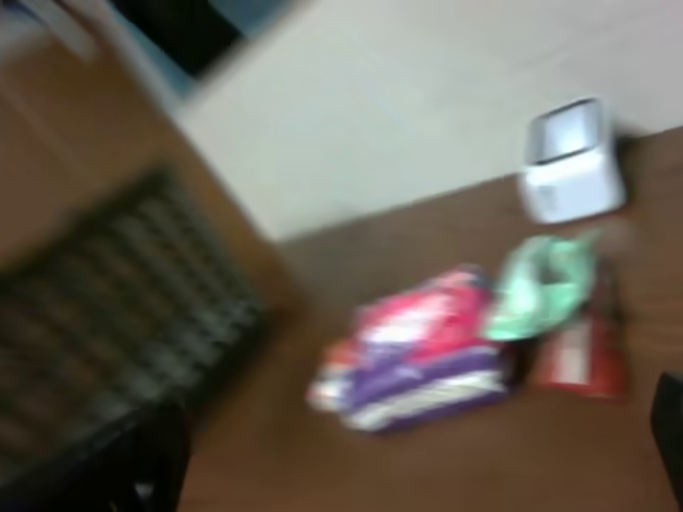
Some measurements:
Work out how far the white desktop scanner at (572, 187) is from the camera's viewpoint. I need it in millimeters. ~465 millimeters.
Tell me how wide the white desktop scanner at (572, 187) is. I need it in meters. ~0.090 meters.
